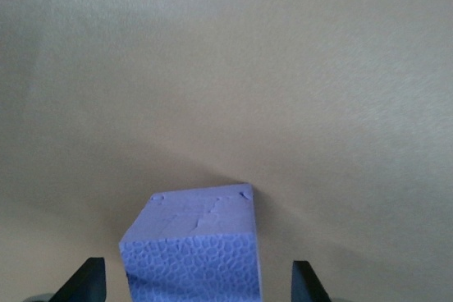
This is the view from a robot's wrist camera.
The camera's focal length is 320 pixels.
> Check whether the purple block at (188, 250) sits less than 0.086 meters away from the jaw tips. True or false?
True
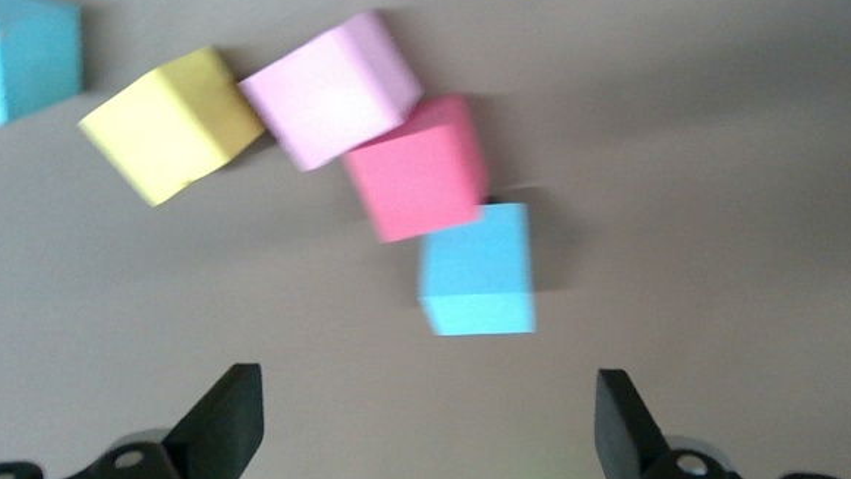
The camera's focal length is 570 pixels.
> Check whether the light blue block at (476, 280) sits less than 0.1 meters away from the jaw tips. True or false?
False
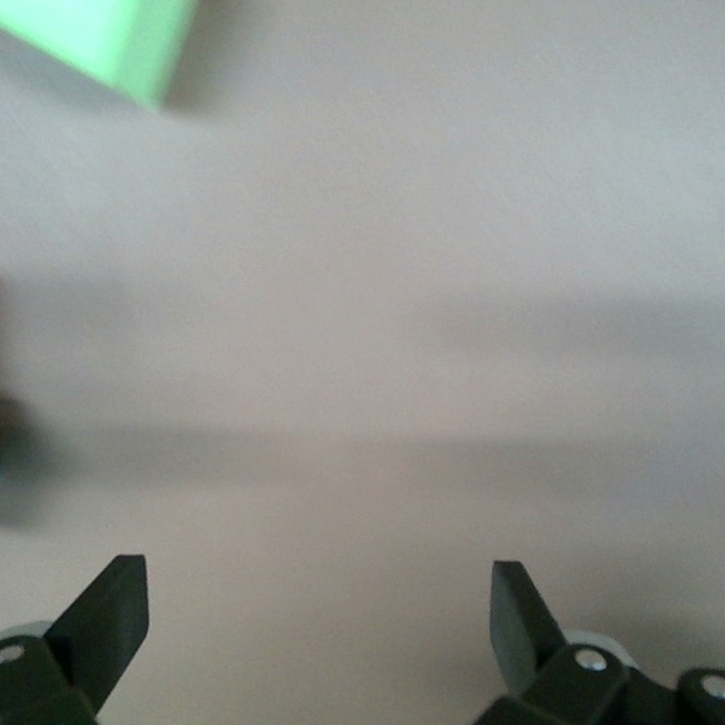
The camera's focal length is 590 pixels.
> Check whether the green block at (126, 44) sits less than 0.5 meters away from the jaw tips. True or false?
True
